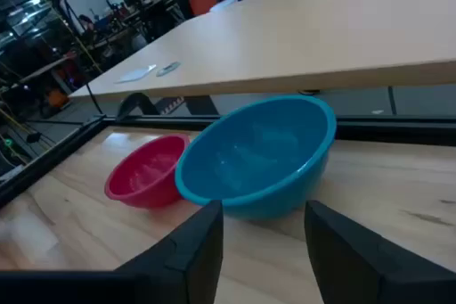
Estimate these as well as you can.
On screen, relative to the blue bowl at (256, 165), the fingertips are lower.
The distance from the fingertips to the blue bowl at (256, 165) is 21.8 centimetres.
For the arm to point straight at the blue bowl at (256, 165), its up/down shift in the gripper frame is 6.3 centimetres down.
